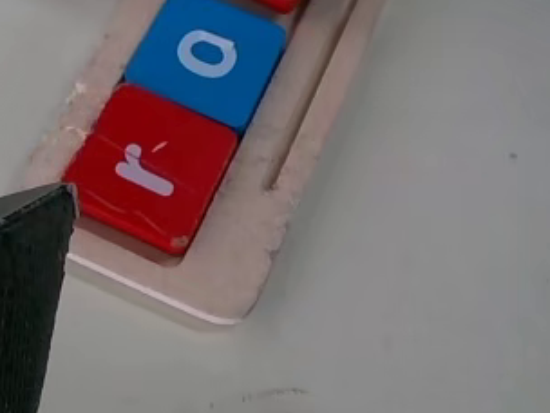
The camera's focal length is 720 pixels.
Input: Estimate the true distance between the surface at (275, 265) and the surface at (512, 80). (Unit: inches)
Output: 3.2 in
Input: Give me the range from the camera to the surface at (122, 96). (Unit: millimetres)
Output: 162 mm
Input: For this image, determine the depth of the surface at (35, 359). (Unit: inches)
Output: 3.4 in
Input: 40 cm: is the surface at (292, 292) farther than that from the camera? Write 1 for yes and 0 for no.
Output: 0
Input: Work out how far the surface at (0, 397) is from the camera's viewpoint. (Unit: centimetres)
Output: 7.6 cm
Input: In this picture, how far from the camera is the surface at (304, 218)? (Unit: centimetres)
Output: 16.7 cm
